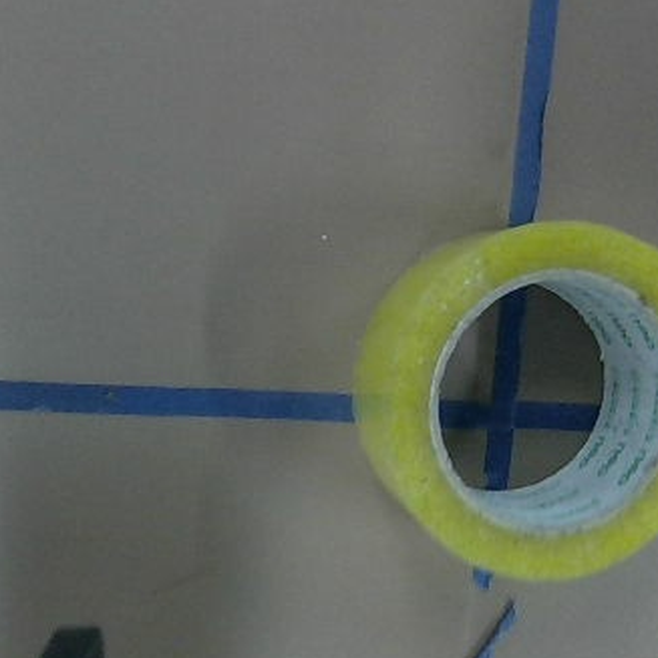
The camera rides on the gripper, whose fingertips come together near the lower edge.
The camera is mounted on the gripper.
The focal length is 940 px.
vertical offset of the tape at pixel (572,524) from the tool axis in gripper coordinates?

Down by 0.023 metres

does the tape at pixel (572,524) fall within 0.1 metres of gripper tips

No

